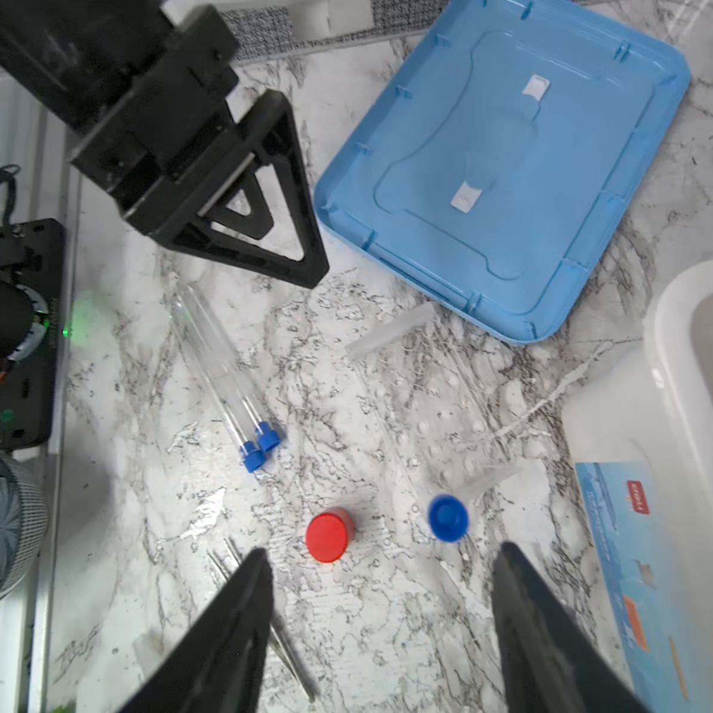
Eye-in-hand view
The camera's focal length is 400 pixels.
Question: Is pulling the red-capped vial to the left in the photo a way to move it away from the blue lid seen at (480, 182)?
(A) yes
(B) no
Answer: A

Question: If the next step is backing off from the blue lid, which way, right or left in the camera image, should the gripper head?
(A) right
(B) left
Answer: B

